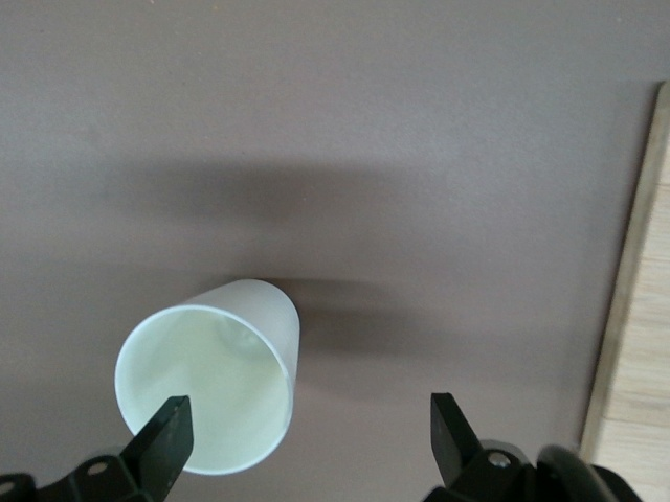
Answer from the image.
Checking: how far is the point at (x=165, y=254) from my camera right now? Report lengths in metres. I'd say 0.24 m.
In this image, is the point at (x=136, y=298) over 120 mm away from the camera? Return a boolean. true
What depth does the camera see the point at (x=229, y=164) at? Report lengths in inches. 9 in from the camera.
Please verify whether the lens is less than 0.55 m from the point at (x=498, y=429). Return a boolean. true
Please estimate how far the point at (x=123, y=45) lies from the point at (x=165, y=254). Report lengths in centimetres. It comes to 12 cm.
